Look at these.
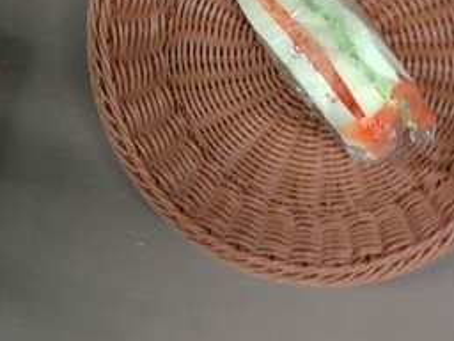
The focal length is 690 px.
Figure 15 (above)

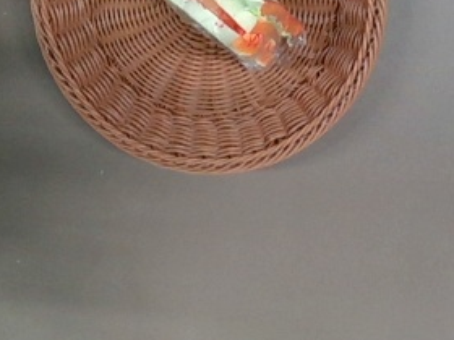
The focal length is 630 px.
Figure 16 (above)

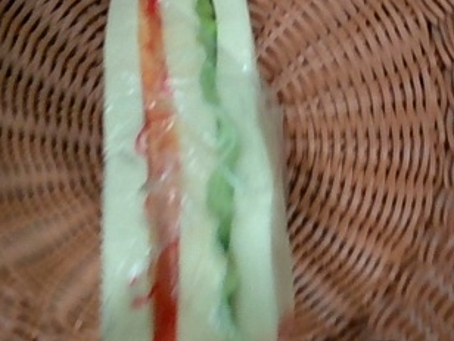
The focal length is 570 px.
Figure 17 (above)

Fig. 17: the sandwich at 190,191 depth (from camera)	18.4 centimeters.
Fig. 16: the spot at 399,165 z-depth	59.3 centimeters.
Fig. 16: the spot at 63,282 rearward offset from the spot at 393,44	9.4 centimeters.
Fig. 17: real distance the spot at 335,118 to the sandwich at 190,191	8.3 centimeters.
